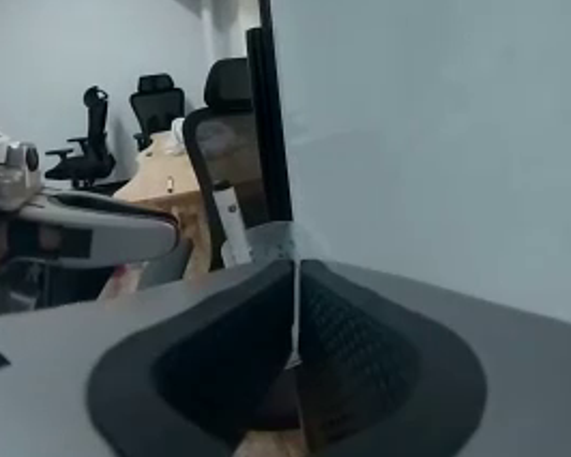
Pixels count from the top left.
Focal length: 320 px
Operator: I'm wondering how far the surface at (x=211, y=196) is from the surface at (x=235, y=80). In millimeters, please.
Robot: 361 millimeters
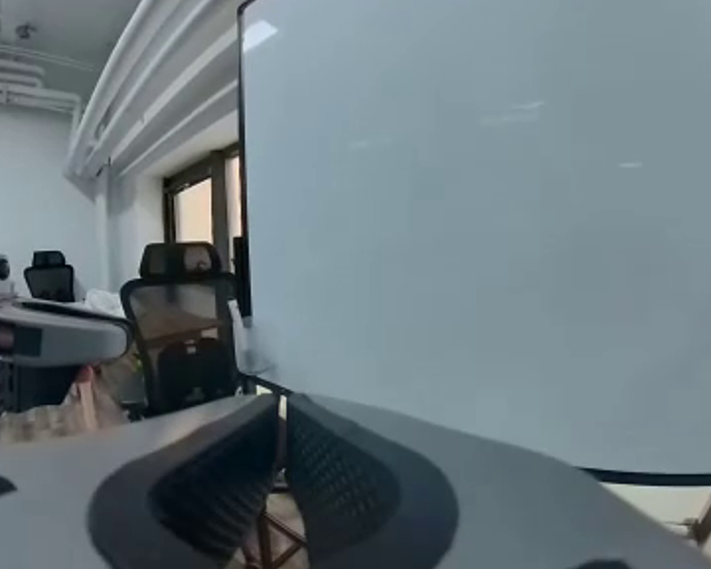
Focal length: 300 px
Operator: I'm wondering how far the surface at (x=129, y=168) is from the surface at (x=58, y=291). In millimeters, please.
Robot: 1373 millimeters
